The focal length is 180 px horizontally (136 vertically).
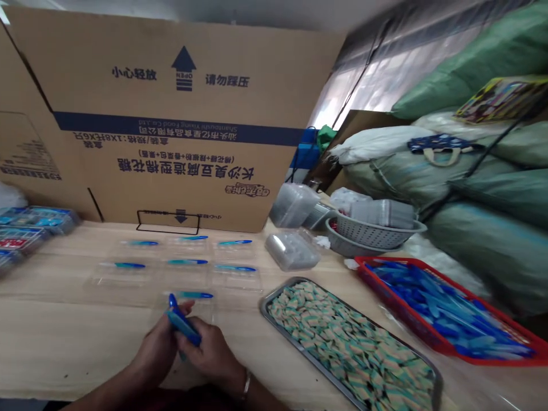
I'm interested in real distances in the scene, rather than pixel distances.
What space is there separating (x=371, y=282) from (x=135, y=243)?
0.757 meters

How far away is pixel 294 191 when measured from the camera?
2.669 ft

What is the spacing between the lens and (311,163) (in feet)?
6.218

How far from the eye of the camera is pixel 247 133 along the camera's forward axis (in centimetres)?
47.1

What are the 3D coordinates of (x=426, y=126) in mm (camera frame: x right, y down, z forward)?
(738, -544, 1269)

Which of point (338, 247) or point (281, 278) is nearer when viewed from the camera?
point (281, 278)

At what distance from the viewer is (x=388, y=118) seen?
1.408 metres

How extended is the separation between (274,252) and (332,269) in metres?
0.204

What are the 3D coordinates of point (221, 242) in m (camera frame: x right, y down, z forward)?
(-0.187, 0.181, 0.635)

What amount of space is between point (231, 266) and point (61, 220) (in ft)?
1.990

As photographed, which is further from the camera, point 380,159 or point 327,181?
point 327,181

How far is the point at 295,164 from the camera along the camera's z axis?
183.7 cm

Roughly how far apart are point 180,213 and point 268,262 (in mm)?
380

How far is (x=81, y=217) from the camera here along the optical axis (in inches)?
20.44

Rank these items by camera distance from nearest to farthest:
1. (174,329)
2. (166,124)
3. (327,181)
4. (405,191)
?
(174,329) < (166,124) < (405,191) < (327,181)

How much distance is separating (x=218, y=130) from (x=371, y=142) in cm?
111.2

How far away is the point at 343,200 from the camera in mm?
772

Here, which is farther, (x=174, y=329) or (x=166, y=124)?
(x=166, y=124)

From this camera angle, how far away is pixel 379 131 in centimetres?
136.9

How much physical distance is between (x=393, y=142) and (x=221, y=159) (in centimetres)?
108.3

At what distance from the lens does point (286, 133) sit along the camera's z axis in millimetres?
499

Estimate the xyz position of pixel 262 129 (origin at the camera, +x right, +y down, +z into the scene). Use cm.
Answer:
(-3.0, -25.4, 47.5)

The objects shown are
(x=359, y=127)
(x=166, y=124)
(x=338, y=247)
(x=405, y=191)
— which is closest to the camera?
(x=166, y=124)
